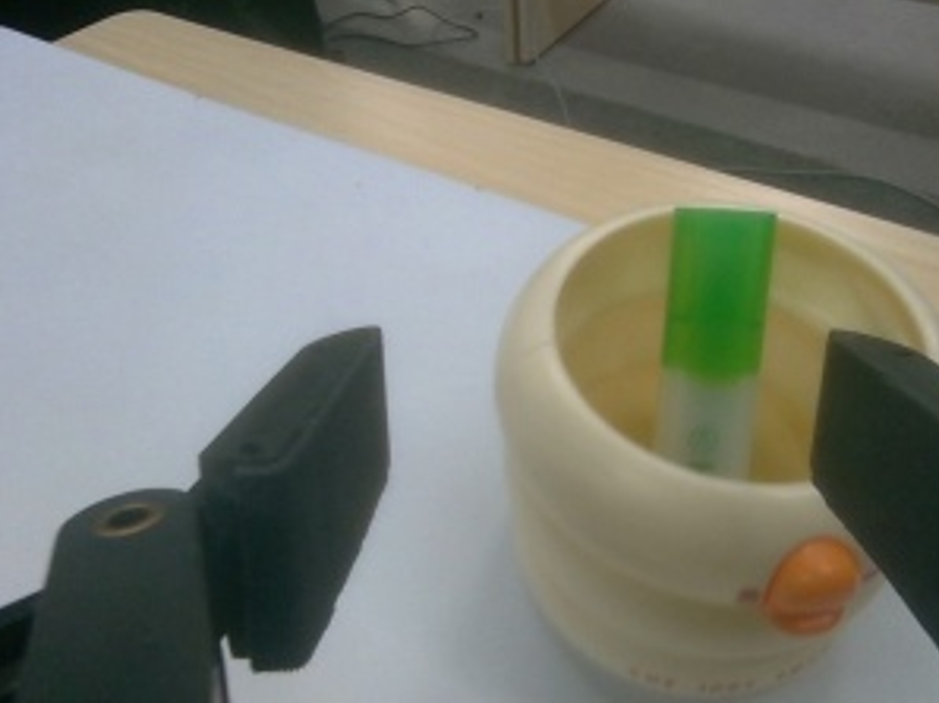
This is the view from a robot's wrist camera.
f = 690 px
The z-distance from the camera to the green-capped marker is 16.1 cm.
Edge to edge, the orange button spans 1.5 cm.
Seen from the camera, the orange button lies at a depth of 11.8 cm.
